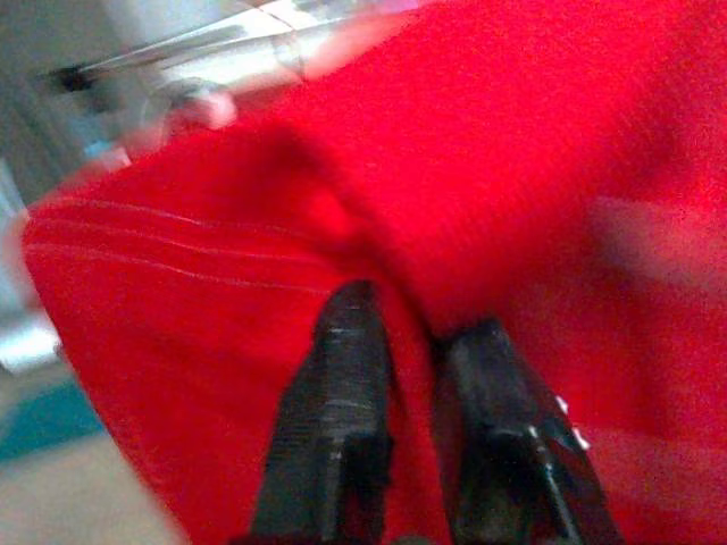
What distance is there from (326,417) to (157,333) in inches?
2.48

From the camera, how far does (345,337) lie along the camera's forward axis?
6.8cm

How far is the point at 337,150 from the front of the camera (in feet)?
0.23

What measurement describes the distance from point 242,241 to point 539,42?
0.07m

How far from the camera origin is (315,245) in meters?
0.10

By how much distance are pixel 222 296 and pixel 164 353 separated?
20 mm

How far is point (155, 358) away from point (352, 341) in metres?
0.06

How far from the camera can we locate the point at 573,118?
0.236 ft

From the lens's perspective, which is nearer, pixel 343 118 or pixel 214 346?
pixel 343 118

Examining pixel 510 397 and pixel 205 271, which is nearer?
pixel 510 397

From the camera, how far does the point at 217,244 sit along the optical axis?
104mm

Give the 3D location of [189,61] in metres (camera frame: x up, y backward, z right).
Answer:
(0.248, -0.540, -0.210)

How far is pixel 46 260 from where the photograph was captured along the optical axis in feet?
0.35

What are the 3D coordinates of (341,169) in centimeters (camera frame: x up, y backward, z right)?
(1.6, -7.1, -0.4)

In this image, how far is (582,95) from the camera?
0.07 meters

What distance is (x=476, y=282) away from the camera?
70mm

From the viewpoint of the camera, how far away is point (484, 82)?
73 mm

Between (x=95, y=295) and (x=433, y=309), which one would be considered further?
(x=95, y=295)

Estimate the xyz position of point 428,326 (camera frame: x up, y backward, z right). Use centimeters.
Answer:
(-0.9, -7.4, 1.0)

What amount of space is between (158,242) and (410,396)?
68 mm

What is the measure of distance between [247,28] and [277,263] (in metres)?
0.49
